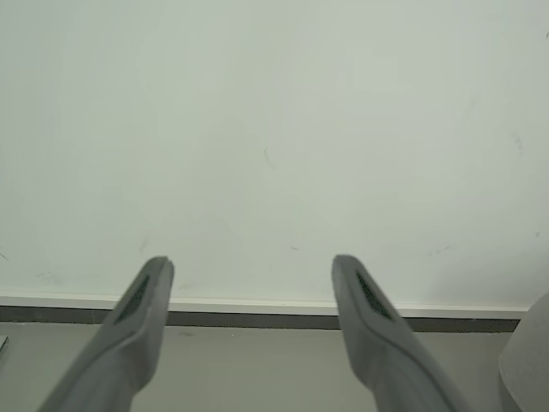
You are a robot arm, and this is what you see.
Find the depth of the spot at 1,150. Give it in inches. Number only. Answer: 23.5
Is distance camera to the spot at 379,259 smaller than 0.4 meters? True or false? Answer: False.
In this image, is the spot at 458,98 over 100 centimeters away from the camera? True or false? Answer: False.
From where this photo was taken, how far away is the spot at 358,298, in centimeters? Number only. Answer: 9.2
